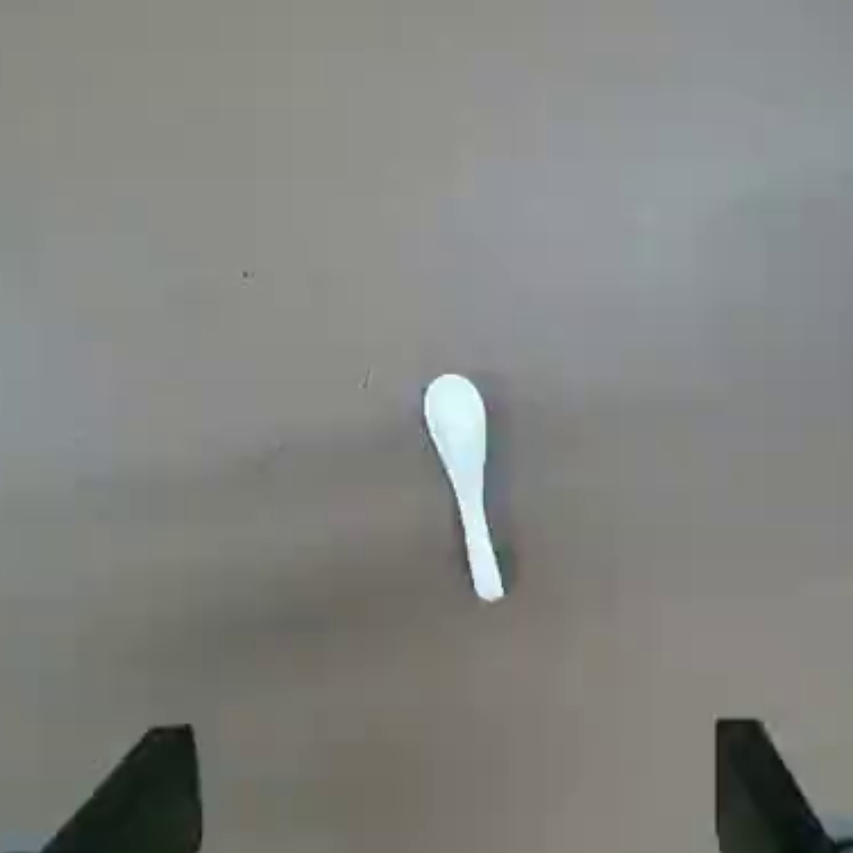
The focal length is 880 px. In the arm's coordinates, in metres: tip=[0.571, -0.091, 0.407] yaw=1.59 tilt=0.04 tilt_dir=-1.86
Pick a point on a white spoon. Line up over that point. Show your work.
White spoon: at (452, 402)
Going straight down, the gripper lands at: (524, 439)
Gap right in the image ≈ -0.044 m
Gap up in the image ≈ 0.025 m
Image right, in the arm's axes = (cos(yaw), sin(yaw)) = (cos(1.59), sin(1.59)) = (-0.019, 1.000)
Image up, in the arm's axes = (-sin(yaw), cos(yaw)) = (-1.000, -0.019)
Move = gap right × image right + gap up × image up = -0.044 × (-0.019, 1.000) + 0.025 × (-1.000, -0.019) = (-0.024, -0.044) m
Target = tip + move = (0.571, -0.091) + (-0.024, -0.044) = (0.547, -0.135) m
Distance to move = √((-0.024)² + (-0.044)²) = 0.050 m
Already lined up (within 0.02 m)? 0.050 ≥ 0.02, so no
